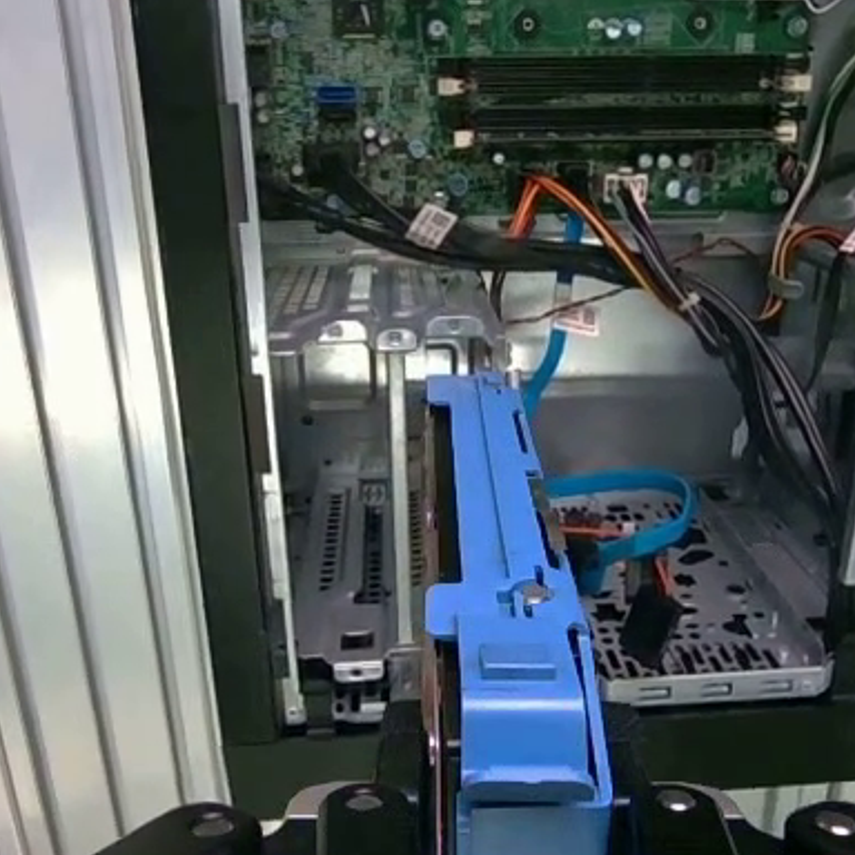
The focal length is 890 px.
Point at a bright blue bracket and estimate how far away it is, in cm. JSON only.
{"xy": [533, 802], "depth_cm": 12.1}
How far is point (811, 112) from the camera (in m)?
0.400
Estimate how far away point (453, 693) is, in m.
0.136
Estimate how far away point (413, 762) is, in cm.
12.6
